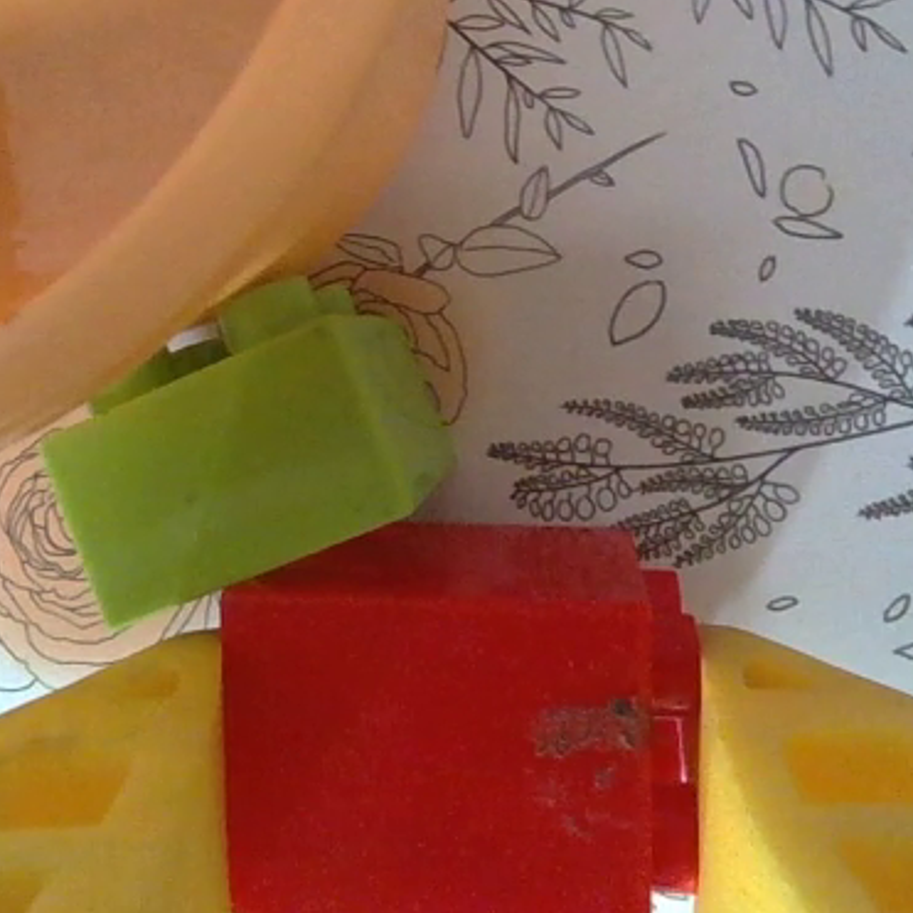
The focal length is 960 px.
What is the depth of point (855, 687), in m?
0.077
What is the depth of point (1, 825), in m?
0.073
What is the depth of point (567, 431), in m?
0.113
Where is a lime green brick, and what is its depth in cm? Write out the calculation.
Pixel: (303, 441)
Endpoints: (212, 362), (289, 559)
Size in pixels = sqrt((289 - 212)^2 + (559 - 362)^2) = 212 px
Actual size: about 1.9 cm
Depth = focal length * actual size / size in pixels = 960 * 1.9 / 212 = 8.6 cm
